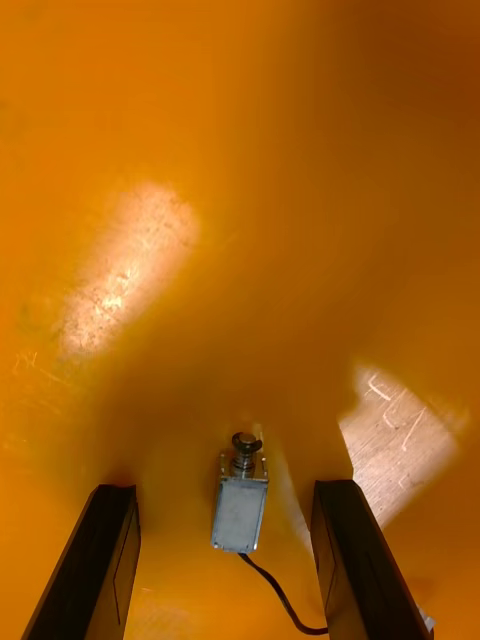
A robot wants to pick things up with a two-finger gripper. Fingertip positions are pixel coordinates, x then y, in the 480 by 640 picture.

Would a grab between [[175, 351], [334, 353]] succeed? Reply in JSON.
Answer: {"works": false, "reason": "misses"}

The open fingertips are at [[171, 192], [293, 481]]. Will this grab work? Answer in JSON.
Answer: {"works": false, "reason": "slips"}

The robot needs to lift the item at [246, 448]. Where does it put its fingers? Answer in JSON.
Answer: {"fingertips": [[171, 479], [310, 489]]}

